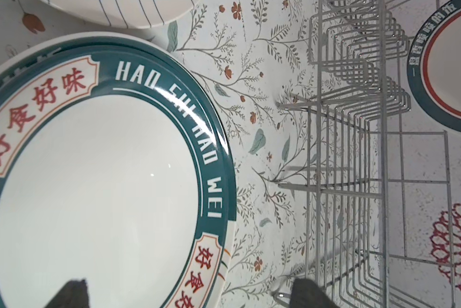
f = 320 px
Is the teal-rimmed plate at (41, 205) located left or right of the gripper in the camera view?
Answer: left
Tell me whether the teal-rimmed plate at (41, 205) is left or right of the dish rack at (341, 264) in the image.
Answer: left
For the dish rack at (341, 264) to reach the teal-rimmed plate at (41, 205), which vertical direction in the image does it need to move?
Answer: up
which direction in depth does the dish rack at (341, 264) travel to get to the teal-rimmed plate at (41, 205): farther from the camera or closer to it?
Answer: closer
